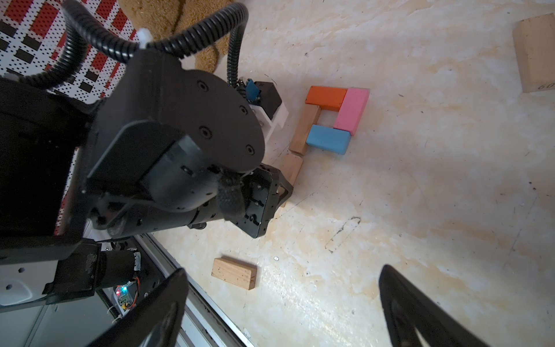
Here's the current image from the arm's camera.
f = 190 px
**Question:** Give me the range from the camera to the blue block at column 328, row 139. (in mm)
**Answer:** 278mm.

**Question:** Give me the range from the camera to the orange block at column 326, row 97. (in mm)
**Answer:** 297mm.

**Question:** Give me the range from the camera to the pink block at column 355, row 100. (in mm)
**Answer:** 273mm.

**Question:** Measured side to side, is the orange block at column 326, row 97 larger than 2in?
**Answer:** No.

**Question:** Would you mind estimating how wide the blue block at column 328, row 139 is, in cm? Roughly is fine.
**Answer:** 3cm.

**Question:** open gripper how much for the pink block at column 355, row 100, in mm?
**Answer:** 31mm.

